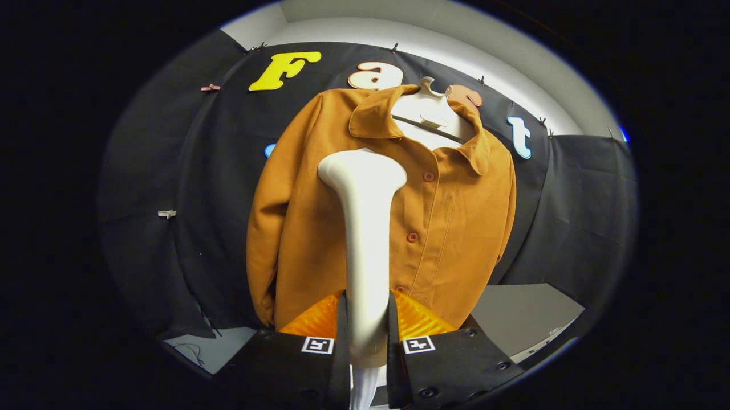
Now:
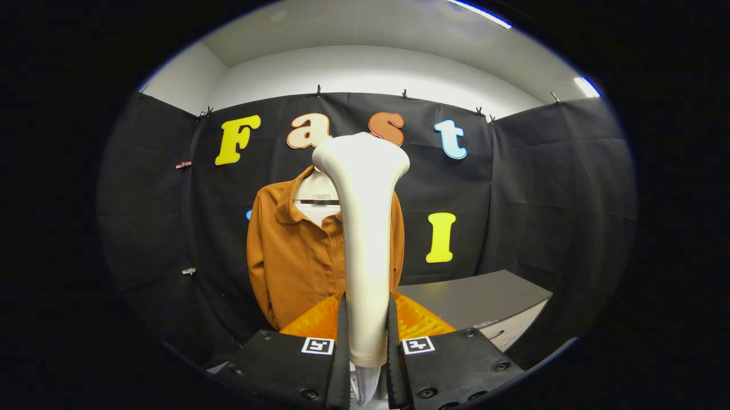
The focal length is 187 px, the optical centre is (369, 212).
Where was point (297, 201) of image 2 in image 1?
[393, 116]
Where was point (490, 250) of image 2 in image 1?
[523, 262]
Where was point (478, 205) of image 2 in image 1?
[526, 211]
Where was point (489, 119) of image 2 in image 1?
[549, 133]
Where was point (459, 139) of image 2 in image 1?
[526, 139]
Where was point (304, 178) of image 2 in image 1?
[405, 94]
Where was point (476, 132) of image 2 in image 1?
[538, 139]
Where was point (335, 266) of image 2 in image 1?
[426, 237]
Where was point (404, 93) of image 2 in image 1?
[481, 79]
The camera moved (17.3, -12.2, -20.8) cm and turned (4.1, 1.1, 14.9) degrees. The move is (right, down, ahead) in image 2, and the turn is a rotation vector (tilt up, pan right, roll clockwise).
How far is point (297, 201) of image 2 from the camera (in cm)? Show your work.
Same point in image 1: (393, 116)
Lens distortion: too large to triangulate
Depth ~ 46.9 cm
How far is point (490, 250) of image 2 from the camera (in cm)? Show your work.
Same point in image 1: (523, 262)
Lens distortion: too large to triangulate
Depth ~ 97.6 cm
